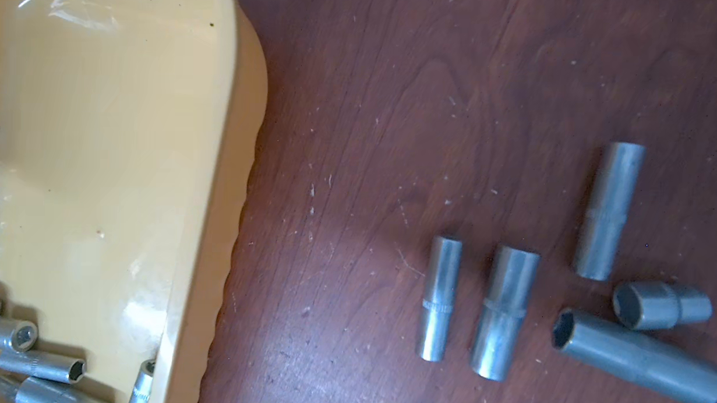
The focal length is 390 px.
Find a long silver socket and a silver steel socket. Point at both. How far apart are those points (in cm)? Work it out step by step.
Long silver socket: at (516, 263), depth ≈ 14.1 cm
Silver steel socket: at (442, 275), depth ≈ 15.0 cm
Gap across the image ≈ 2.4 cm
Depth gap = 15.0 - 14.1 = 0.9 cm
Distance = √(gap across the image² + depth gap²) = √(2.4² + 0.9²) = 2.6 cm
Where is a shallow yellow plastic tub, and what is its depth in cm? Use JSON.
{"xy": [42, 67], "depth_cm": 18.9}
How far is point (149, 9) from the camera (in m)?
0.174
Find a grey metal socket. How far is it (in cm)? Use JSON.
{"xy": [647, 363], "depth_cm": 13.3}
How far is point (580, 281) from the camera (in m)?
0.149
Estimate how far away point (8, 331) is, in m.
0.199
